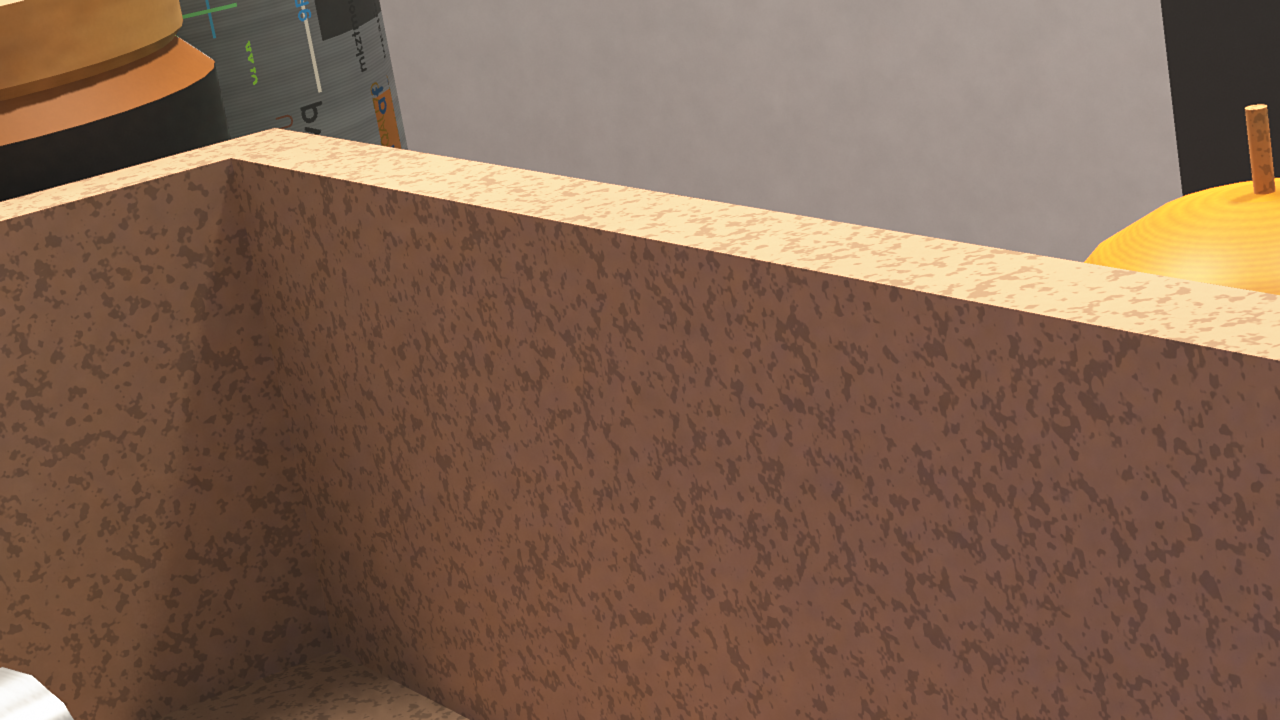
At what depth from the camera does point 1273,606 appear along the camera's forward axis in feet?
0.712

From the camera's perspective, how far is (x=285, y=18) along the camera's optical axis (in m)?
0.462

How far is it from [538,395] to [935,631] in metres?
0.070

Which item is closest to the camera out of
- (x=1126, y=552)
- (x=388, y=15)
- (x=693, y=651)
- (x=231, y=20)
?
(x=1126, y=552)

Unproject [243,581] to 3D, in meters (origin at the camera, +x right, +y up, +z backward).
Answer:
(-0.055, -0.031, -0.376)

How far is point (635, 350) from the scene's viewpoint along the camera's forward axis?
0.290 metres

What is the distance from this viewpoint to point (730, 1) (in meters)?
3.816

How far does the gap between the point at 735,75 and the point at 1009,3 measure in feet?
1.527

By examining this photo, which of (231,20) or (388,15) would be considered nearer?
(231,20)

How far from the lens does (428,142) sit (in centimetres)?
425.3

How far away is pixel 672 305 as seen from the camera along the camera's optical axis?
0.922ft

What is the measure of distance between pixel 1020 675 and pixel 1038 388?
0.098ft

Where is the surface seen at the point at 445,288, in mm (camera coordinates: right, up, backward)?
(-23, 9, -324)

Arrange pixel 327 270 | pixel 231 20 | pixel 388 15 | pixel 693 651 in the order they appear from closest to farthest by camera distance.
pixel 693 651 → pixel 327 270 → pixel 231 20 → pixel 388 15

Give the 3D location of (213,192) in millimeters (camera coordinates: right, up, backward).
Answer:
(-57, 22, -366)

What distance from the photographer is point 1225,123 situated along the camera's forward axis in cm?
79.8

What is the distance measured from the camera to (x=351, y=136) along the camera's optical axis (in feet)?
1.562

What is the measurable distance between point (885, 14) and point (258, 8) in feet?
10.691

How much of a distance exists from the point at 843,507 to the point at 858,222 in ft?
11.667

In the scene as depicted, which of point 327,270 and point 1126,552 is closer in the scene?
point 1126,552

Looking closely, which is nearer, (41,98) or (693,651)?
(693,651)

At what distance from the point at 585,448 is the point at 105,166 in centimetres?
10.7

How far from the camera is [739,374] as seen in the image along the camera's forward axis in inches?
10.79
